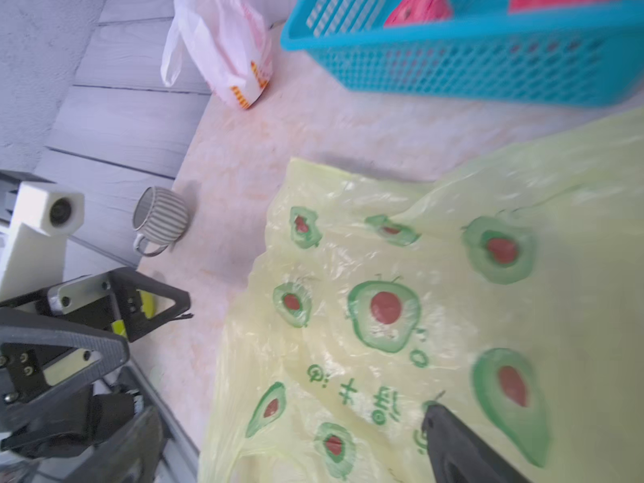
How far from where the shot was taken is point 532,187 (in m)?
0.234

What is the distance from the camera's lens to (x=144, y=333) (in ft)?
0.719

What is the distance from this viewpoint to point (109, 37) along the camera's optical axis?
53.4cm

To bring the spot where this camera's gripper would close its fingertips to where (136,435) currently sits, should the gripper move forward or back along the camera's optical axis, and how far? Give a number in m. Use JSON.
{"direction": "back", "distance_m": 0.022}

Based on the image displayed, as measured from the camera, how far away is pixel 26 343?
5.13 inches

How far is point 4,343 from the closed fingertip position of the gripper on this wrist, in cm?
17.0

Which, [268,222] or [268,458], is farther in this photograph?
[268,222]

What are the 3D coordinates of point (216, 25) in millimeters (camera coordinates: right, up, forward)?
(-159, 300, 404)

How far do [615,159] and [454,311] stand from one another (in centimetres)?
14.5

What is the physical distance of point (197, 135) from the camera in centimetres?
61.3

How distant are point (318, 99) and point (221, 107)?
0.286 m

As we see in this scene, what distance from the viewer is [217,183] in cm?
49.6

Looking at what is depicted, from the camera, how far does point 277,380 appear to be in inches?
11.64

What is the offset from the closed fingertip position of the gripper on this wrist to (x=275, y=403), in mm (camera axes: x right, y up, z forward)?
(-43, -111, 194)

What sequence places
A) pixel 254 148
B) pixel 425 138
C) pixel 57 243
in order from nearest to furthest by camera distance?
1. pixel 57 243
2. pixel 425 138
3. pixel 254 148

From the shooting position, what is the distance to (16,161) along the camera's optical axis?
467 mm

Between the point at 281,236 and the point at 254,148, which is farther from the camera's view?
the point at 254,148

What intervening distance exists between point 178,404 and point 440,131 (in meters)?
0.469

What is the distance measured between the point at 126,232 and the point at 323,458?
601 mm

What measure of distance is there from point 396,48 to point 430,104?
80 mm

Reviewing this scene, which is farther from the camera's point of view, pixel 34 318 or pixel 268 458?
pixel 268 458

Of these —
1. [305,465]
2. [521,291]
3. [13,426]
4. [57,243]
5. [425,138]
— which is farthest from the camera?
[425,138]

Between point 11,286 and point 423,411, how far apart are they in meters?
0.304

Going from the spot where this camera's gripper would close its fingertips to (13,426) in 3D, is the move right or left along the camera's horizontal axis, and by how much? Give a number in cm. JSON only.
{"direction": "left", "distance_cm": 16.6}

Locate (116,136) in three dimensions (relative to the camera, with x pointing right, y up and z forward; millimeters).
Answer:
(-450, 214, 559)

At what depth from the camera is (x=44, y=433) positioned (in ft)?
0.930

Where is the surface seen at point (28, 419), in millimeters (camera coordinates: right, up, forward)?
(-169, -95, 134)
